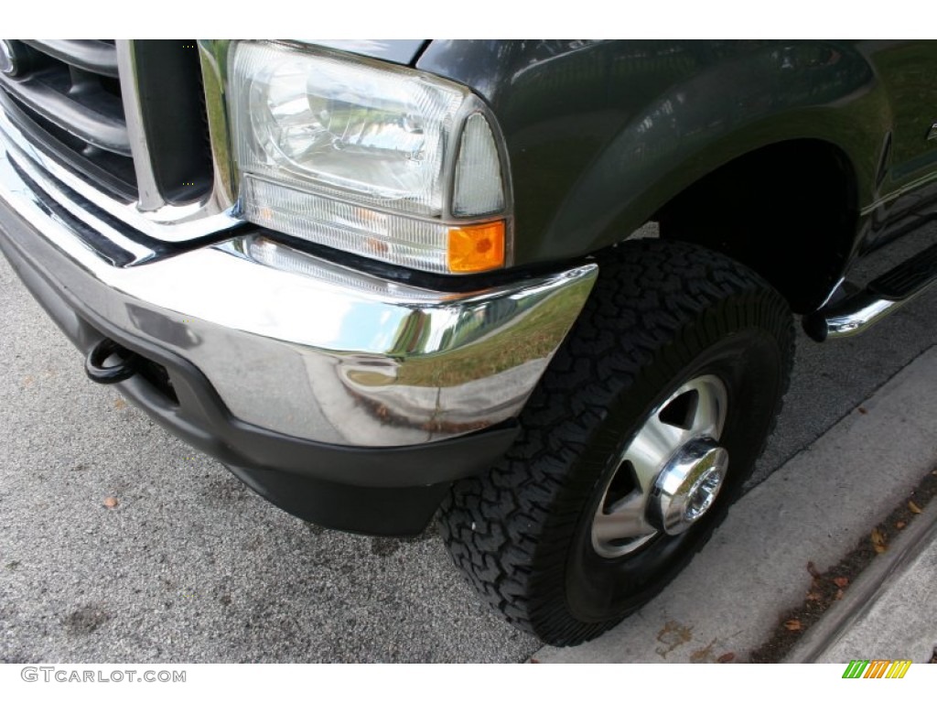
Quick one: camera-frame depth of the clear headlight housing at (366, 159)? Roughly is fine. 69 inches.
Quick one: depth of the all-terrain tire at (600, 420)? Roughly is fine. 77 inches.
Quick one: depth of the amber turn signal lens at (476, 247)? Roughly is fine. 69 inches.
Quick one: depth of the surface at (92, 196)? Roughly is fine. 79 inches.
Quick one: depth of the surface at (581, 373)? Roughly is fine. 78 inches.
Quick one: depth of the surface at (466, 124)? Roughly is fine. 66 inches.
